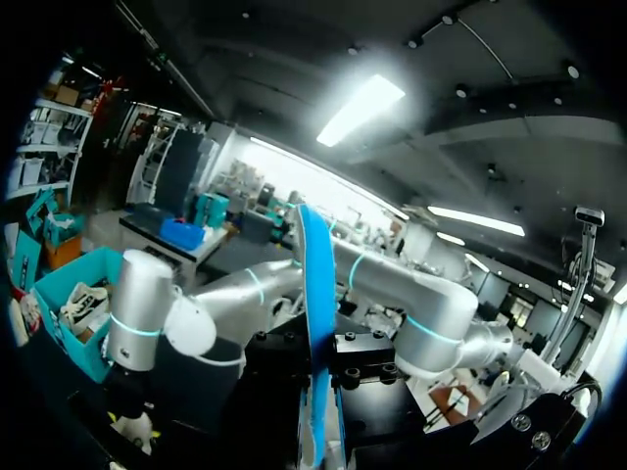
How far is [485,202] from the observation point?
2.911 m

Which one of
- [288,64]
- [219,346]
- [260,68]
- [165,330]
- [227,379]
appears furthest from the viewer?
[260,68]

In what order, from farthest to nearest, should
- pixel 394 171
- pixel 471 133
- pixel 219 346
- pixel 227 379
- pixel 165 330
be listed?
pixel 394 171 → pixel 471 133 → pixel 219 346 → pixel 227 379 → pixel 165 330

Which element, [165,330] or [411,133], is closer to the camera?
[165,330]

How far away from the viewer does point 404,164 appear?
3.780 meters

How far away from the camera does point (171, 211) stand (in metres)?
1.444

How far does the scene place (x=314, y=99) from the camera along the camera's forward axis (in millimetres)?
3040

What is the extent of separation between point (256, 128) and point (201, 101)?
5.550ft

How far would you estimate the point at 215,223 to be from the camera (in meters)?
1.852

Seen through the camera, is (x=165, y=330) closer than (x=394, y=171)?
Yes

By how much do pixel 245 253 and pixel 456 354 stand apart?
1715 millimetres

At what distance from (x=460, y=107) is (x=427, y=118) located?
59.3 centimetres

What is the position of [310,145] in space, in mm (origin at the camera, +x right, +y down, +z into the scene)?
(-224, -2398, 4851)

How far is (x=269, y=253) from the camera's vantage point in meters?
2.134

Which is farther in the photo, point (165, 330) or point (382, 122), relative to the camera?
point (382, 122)

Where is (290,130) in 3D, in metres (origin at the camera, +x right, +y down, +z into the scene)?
(-0.727, -2.801, 4.738)

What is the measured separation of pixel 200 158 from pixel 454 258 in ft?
19.490

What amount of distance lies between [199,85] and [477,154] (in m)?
5.224

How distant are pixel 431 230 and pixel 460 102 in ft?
12.065

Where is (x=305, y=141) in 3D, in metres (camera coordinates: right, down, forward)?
(-0.349, -2.504, 4.825)

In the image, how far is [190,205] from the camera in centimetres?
161.3

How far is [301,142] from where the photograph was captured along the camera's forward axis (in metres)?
4.817

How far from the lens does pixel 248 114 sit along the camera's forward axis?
4.530 metres
